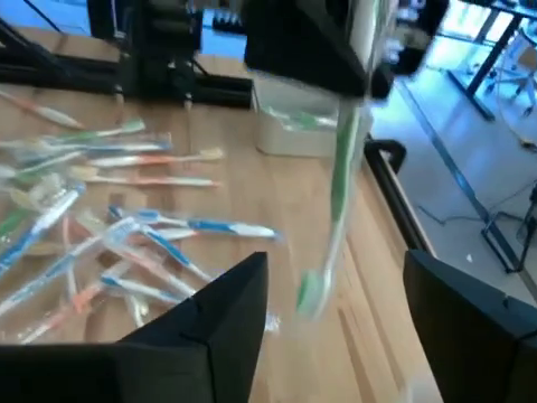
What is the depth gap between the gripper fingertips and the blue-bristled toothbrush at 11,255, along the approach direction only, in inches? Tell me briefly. 8.3 in in the pointing direction.
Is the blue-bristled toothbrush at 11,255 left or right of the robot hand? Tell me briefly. Going by the photo, left.
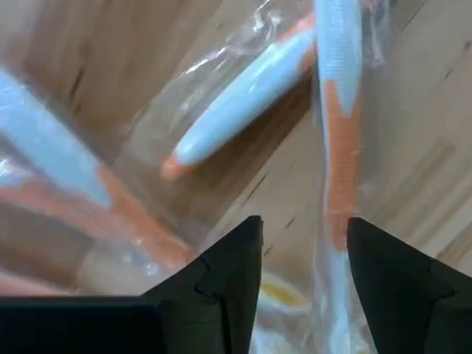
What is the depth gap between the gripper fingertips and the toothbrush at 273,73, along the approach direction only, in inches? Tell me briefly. 0.5 in in the pointing direction.
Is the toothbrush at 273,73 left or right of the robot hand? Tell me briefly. Going by the photo, left.
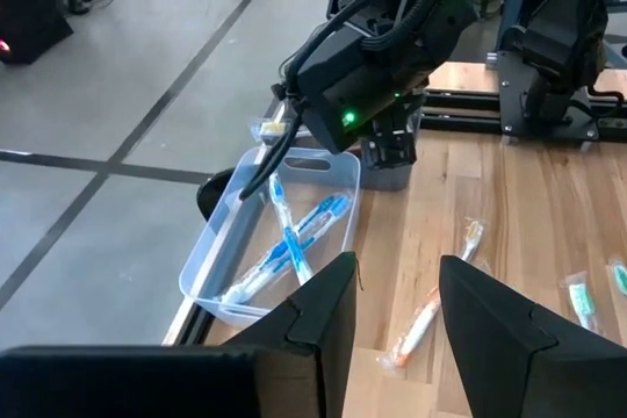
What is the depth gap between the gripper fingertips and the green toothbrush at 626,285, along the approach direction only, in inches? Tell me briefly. 9.5 in in the pointing direction.
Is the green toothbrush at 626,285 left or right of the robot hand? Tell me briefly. Going by the photo, right.
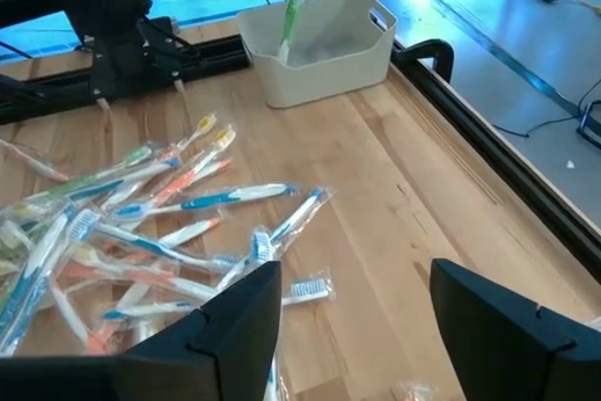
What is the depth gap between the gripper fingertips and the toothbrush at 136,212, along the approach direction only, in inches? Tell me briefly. 9.6 in in the pointing direction.
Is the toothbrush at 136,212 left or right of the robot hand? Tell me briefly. Going by the photo, left.
